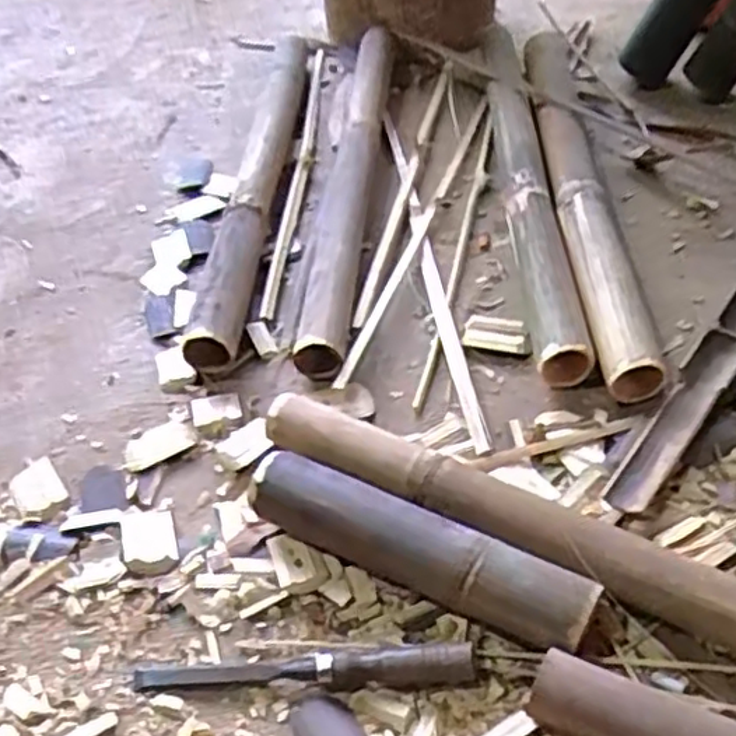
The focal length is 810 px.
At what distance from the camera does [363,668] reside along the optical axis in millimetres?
545

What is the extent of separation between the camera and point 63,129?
1112mm

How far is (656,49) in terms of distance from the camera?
108.3 centimetres

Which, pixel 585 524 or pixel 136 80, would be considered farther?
pixel 136 80

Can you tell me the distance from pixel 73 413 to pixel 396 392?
30.3cm

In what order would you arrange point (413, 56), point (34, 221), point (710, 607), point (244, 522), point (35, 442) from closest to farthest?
point (710, 607) < point (244, 522) < point (35, 442) < point (34, 221) < point (413, 56)

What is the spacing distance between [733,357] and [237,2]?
3.279 feet

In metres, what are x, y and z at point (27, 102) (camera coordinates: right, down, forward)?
(-0.476, -0.366, 1.168)

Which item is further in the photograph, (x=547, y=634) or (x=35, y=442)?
(x=35, y=442)

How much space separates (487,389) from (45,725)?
0.454 m

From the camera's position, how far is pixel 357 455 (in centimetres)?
63.8

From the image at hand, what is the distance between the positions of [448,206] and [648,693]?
1.975ft

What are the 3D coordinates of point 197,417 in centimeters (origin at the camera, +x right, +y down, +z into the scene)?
(-15.6, 4.7, 74.2)

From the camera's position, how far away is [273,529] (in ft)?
2.097

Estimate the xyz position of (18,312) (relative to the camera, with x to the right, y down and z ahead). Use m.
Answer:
(-0.366, -0.056, 0.858)

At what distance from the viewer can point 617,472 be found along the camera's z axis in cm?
65.2

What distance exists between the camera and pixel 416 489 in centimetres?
62.0

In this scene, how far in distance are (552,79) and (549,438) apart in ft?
1.847

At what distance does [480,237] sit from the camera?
35.64 inches

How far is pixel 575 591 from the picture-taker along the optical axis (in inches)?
20.94

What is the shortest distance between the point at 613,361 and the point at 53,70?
956mm

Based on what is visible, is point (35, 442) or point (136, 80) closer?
point (35, 442)

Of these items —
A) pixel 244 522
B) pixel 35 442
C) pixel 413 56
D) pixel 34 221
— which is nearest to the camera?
pixel 244 522
